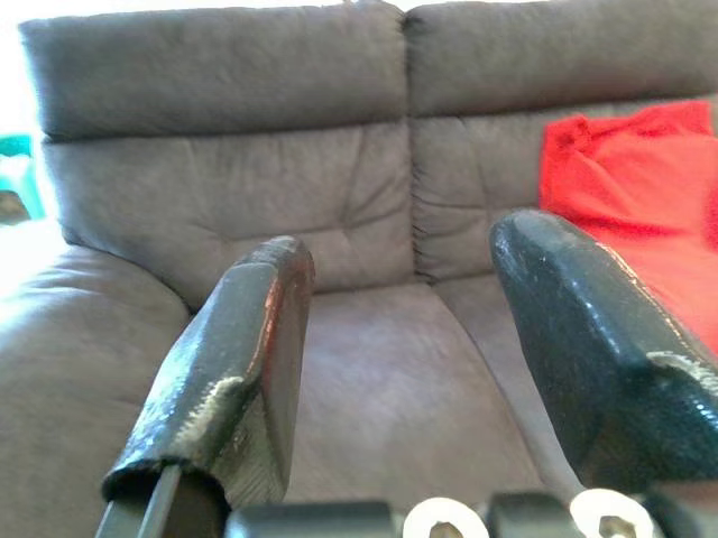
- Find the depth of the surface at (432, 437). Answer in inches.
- Roughly 20.8 inches from the viewpoint.
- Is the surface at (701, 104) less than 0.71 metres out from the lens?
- no
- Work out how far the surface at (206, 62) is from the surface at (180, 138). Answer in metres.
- Around 0.139 metres.
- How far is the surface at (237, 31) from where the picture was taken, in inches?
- Roughly 30.1 inches.
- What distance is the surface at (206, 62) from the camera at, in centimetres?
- About 75.9 centimetres from the camera.
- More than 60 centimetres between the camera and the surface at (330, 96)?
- yes
